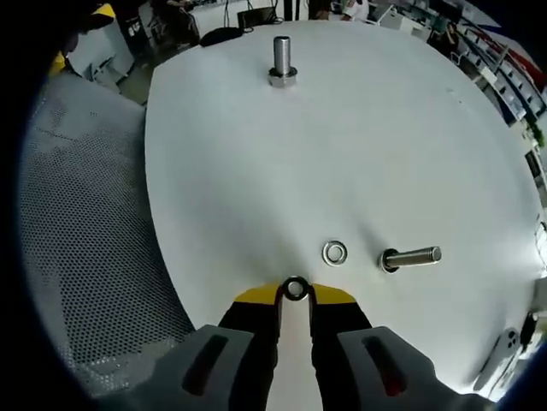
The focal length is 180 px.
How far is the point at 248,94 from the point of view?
19.1 centimetres

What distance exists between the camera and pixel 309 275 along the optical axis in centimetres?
12.8

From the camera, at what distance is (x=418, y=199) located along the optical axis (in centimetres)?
14.5

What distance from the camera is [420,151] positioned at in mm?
164

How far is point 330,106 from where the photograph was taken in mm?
182

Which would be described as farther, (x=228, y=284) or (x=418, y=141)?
(x=418, y=141)

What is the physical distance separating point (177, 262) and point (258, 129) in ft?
0.485

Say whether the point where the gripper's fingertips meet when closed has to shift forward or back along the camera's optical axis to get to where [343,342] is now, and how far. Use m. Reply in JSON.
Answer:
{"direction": "back", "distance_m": 0.076}

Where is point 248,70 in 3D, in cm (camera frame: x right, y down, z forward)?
(-5.7, -20.4, 21.3)

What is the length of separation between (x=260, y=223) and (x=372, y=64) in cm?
33.8

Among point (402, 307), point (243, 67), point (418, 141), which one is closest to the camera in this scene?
point (402, 307)

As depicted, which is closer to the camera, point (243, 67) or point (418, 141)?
point (418, 141)

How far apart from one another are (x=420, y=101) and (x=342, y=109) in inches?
6.61

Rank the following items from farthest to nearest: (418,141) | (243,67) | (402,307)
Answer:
1. (243,67)
2. (418,141)
3. (402,307)

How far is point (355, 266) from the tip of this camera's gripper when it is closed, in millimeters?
44

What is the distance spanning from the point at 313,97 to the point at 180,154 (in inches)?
6.50

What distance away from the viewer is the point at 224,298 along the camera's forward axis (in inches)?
4.82

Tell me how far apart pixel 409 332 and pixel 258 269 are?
15.4cm

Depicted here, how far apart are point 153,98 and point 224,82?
147 mm

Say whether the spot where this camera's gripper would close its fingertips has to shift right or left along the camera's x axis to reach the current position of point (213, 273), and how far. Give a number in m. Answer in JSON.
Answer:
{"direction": "left", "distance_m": 0.069}

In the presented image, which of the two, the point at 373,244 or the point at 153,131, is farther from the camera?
the point at 153,131

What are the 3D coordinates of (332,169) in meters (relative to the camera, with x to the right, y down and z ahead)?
(0.041, -0.033, 0.155)

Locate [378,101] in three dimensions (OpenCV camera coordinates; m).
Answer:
(0.123, -0.139, 0.189)

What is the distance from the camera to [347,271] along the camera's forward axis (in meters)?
0.128

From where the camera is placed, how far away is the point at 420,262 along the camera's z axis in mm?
82

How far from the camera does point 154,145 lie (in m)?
0.172

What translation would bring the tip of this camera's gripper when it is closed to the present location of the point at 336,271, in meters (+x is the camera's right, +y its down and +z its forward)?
(0.027, -0.006, 0.001)
